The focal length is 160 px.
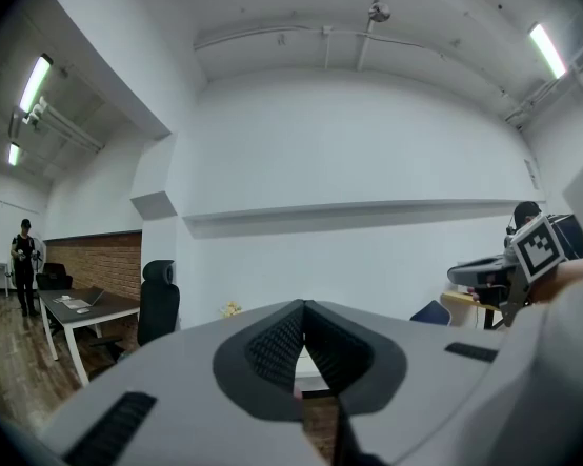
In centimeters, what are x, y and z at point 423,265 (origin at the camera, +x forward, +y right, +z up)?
(101.6, 103.2, -27.0)

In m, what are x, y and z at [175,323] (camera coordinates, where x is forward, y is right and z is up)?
(0.762, -0.689, -0.542)

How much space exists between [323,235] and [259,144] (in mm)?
824

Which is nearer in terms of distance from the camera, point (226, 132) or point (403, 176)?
point (403, 176)

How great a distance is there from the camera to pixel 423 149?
985 mm

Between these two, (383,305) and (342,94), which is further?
(342,94)

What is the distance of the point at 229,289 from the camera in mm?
1102

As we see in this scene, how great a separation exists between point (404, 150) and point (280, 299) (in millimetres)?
1475

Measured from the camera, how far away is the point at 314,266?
1.085 meters

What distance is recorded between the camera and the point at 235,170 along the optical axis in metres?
1.056

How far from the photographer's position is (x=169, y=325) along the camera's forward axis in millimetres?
759

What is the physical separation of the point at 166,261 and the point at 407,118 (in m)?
2.275

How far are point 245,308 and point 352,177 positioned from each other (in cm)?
118.7

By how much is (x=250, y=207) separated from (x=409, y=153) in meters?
1.291

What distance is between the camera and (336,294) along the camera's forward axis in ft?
3.434

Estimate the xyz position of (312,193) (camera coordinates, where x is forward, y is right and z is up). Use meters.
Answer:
(0.992, 0.131, 0.257)

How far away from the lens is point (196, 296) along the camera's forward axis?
1099 millimetres

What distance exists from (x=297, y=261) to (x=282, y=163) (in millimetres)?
691

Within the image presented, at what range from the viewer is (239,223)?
1167mm

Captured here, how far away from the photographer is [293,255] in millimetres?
1107
